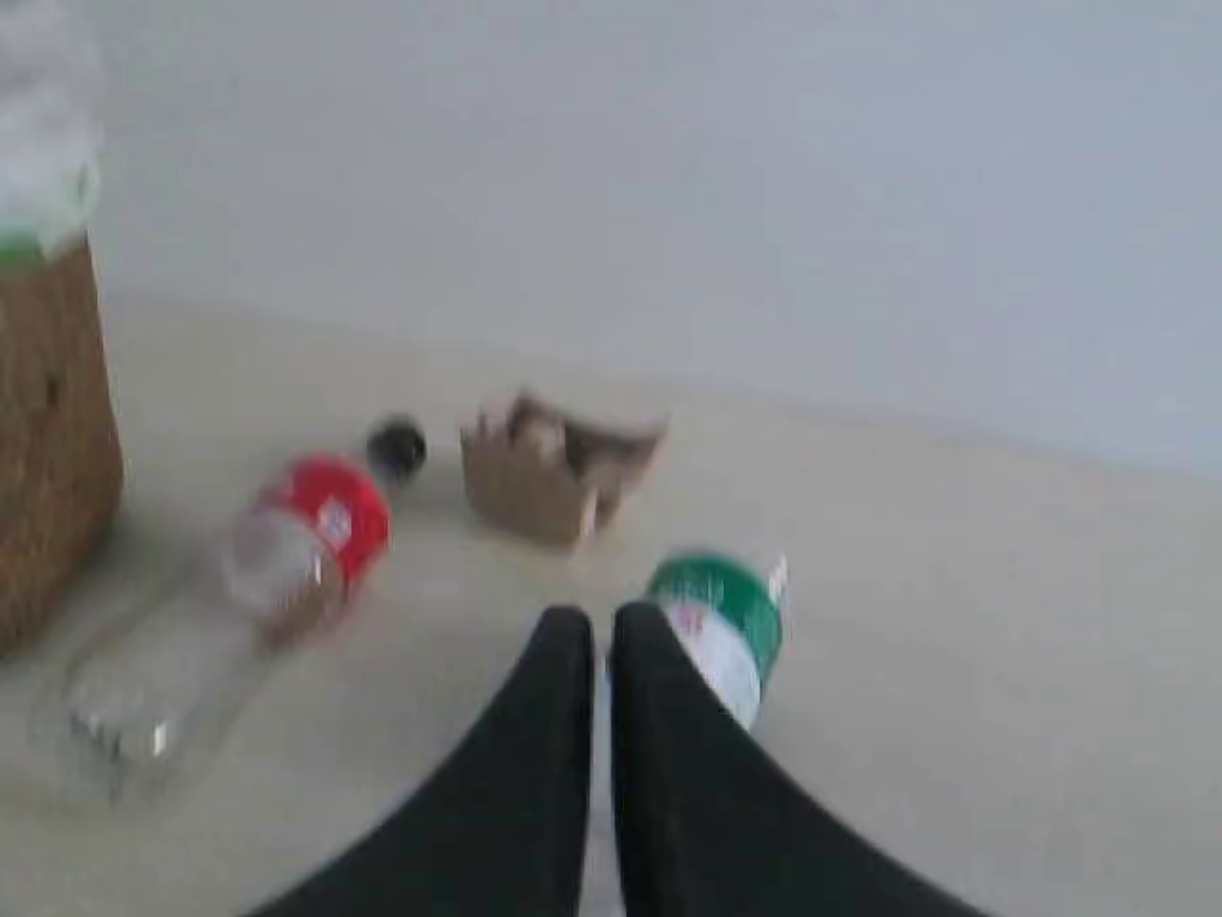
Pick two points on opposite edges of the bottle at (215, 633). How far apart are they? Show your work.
Actual span ≈ 24.4 cm
Endpoints: (71, 766), (422, 443)
Span in pixels = sqrt((422 - 71)^2 + (766 - 443)^2) = 477 px
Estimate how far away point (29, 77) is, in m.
0.36
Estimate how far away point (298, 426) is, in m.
0.61
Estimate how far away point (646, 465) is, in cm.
52.0
